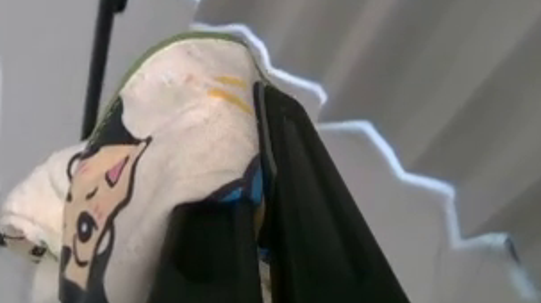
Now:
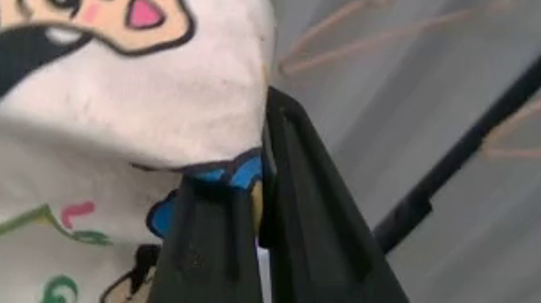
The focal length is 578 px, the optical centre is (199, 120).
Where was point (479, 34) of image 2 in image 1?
out of view
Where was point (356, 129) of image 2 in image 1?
out of view
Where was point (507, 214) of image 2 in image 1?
out of view
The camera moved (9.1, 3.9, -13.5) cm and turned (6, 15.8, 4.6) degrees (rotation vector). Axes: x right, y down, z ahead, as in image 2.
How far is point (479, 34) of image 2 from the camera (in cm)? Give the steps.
Match in image 1: out of view, so can't triangulate
Estimated depth ≈ 109.0 cm
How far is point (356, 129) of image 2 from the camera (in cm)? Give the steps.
Match in image 1: out of view, so can't triangulate
Estimated depth ≈ 128.2 cm
